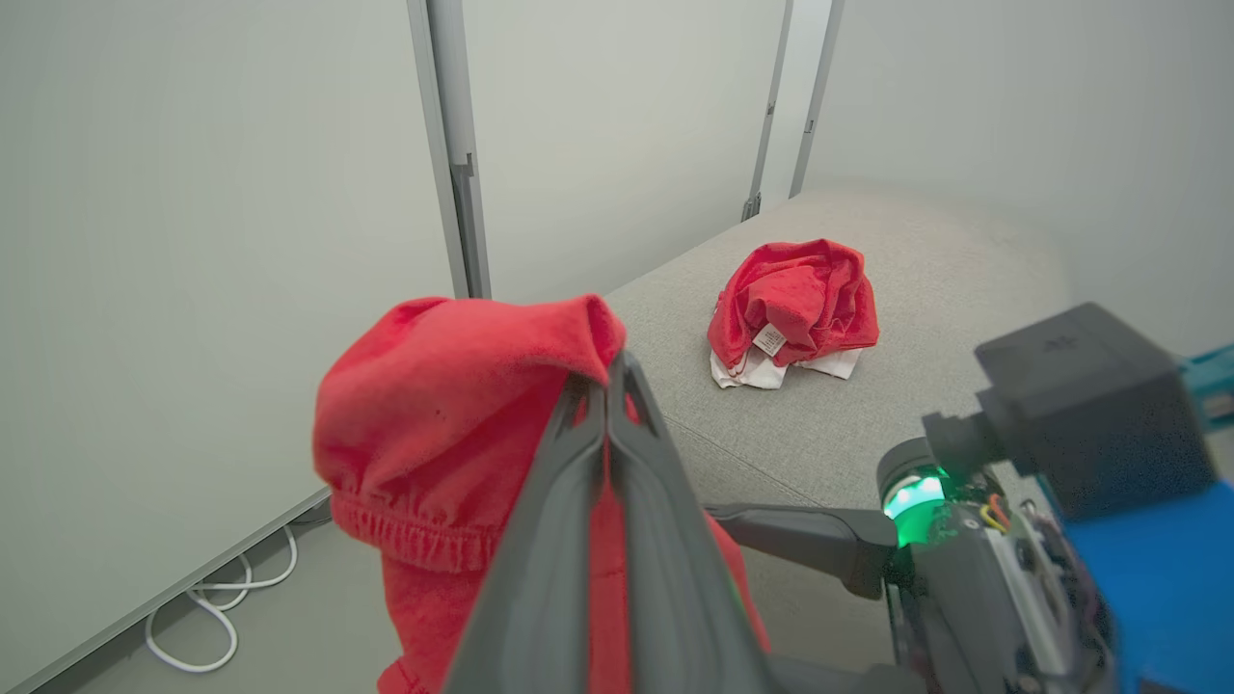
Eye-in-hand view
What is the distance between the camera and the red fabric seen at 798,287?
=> 434 millimetres
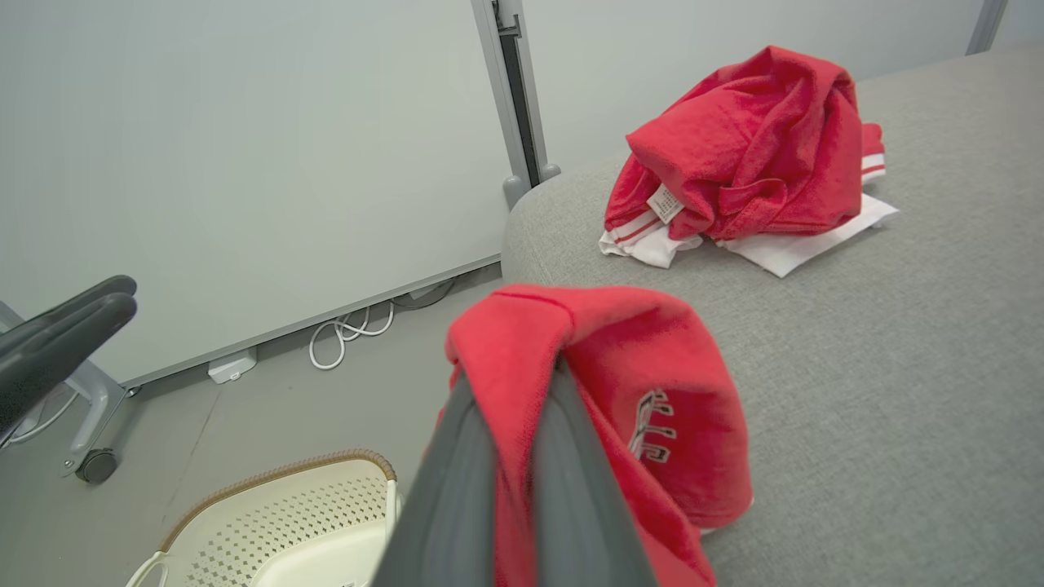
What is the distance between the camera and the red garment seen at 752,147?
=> 235 millimetres
